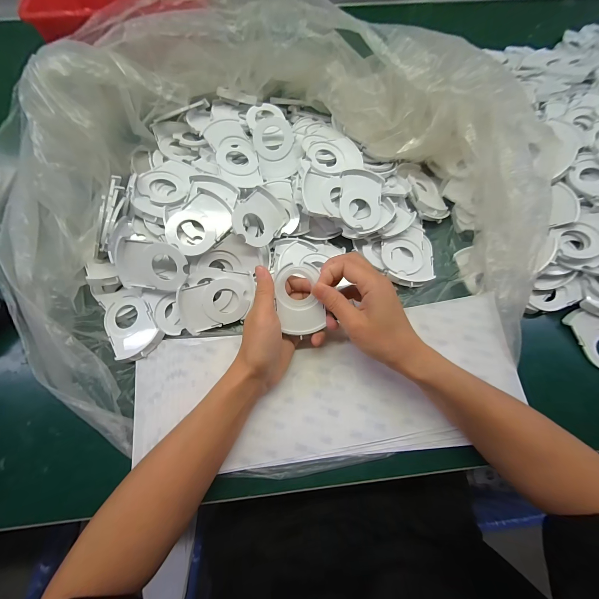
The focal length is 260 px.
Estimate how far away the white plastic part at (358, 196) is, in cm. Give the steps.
Opposite edges: (360, 169), (360, 231)
Actual span ≈ 7.9 cm
Span in pixels = 231 - 169 = 62 px
Depth = focal length · actual span / span in pixels = 260 · 7.9 / 62 = 33.1 cm
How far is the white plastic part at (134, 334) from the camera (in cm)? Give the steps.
Opposite edges: (122, 296), (143, 356)
Actual span ≈ 7.5 cm
Span in pixels = √((143 - 122)² + (356 - 296)²) = 64 px
Depth = focal length · actual span / span in pixels = 260 · 7.5 / 64 = 30.5 cm
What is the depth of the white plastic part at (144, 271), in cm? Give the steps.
Opposite edges: (114, 261), (188, 272)
Actual span ≈ 8.5 cm
Span in pixels = √((188 - 114)² + (272 - 261)²) = 75 px
Depth = focal length · actual span / span in pixels = 260 · 8.5 / 75 = 29.5 cm
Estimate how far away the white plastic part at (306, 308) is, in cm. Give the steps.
Opposite edges: (291, 264), (303, 336)
Actual span ≈ 7.8 cm
Span in pixels = √((303 - 291)² + (336 - 264)²) = 73 px
Depth = focal length · actual span / span in pixels = 260 · 7.8 / 73 = 27.8 cm
